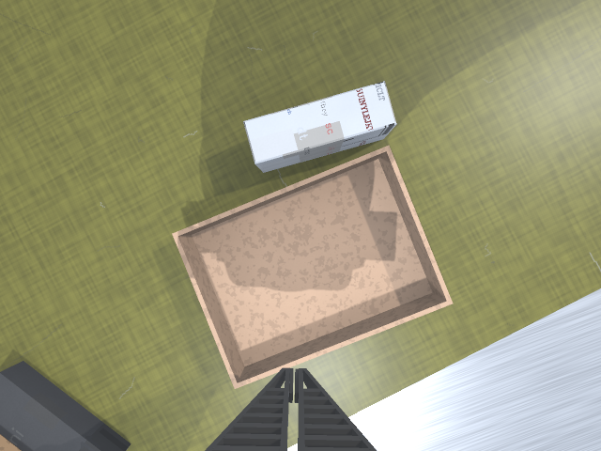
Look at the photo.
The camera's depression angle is 88 deg.
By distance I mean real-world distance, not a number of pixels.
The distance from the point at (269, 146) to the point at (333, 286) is 8.9 cm.
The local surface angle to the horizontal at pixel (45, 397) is 90 deg.
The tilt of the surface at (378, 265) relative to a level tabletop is 0 deg.
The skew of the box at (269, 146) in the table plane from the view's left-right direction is 15 deg.
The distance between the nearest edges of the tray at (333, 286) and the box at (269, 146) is 0.8 cm.
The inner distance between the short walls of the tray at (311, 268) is 11.9 cm.
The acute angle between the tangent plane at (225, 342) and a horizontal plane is 89 deg.
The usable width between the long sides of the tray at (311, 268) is 8.5 cm.
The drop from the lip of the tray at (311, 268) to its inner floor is 2.2 cm.
